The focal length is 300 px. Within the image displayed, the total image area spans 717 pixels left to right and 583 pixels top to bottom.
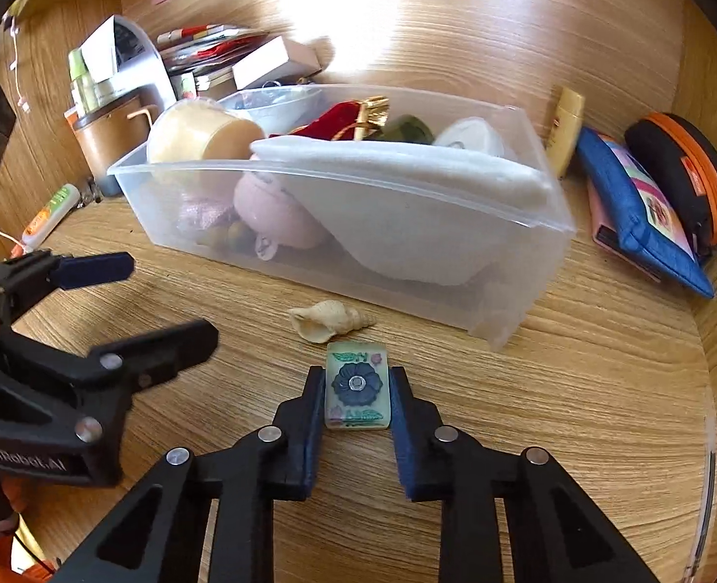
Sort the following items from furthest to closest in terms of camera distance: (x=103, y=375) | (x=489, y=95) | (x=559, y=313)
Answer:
(x=489, y=95) → (x=559, y=313) → (x=103, y=375)

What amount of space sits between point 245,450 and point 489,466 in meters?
0.064

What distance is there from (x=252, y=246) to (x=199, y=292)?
0.048 m

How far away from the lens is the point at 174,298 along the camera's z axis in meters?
0.161

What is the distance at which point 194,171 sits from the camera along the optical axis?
11.7 centimetres

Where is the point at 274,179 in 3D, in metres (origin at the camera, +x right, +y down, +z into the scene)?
(-0.032, -0.043, 0.107)

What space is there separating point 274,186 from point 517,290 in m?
0.102

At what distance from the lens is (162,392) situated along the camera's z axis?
122 millimetres

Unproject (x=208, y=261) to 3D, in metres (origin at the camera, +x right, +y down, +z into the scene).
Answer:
(-0.097, -0.020, 0.180)

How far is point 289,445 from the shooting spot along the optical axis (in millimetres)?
73

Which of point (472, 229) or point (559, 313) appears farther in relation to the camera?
point (559, 313)

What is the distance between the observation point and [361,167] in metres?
0.094

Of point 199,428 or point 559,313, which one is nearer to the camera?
point 199,428

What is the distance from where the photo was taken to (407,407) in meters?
0.091

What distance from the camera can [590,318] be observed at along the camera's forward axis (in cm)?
14.7

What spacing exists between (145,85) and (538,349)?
1.412 ft

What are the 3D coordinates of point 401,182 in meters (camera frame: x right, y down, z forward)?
(0.014, -0.035, 0.092)

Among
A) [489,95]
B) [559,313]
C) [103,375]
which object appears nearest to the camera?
[103,375]

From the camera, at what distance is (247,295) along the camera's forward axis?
16.1 cm

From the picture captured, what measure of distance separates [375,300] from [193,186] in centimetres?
10.8

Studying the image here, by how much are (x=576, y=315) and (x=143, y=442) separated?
24.6 cm

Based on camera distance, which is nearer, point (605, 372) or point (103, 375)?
point (103, 375)

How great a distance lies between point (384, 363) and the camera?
0.387 feet
